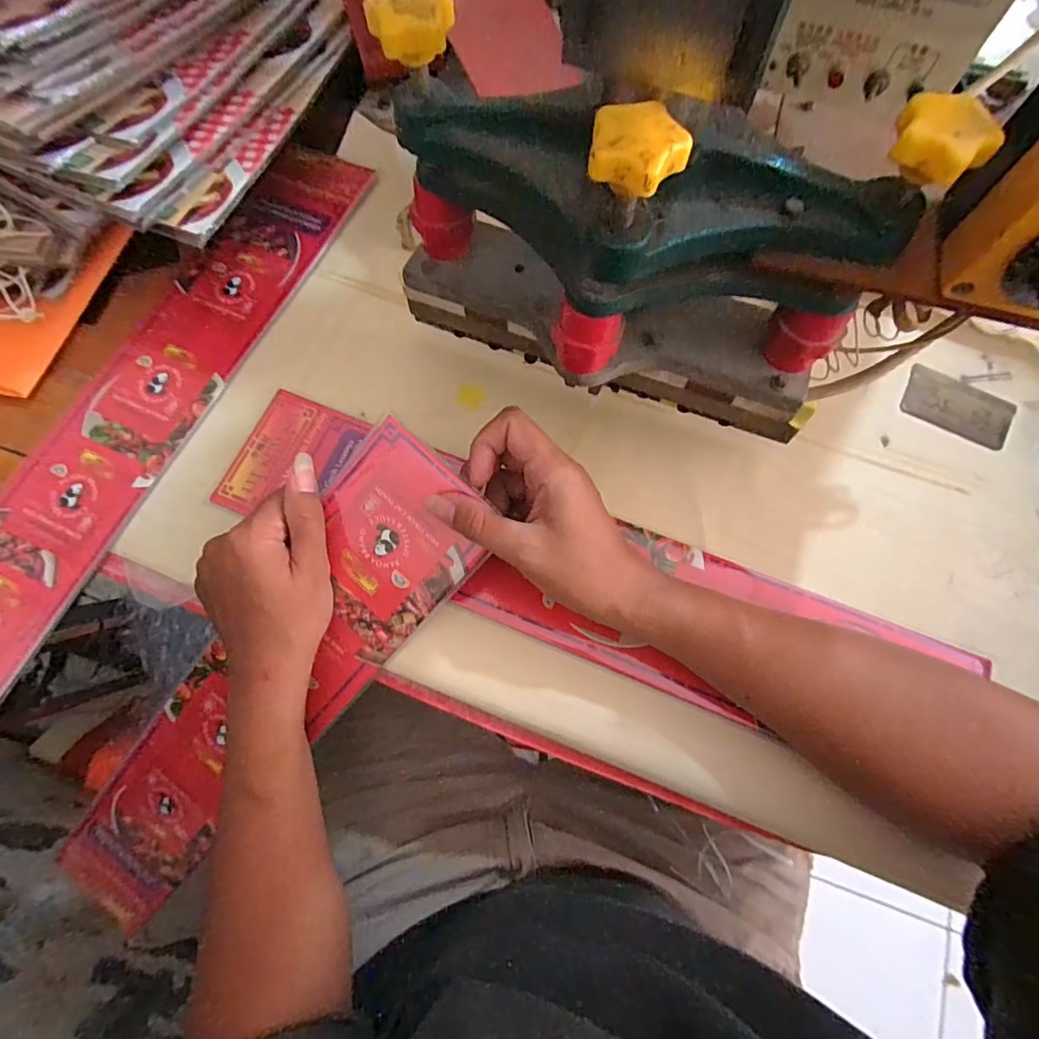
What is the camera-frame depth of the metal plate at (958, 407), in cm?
41.4
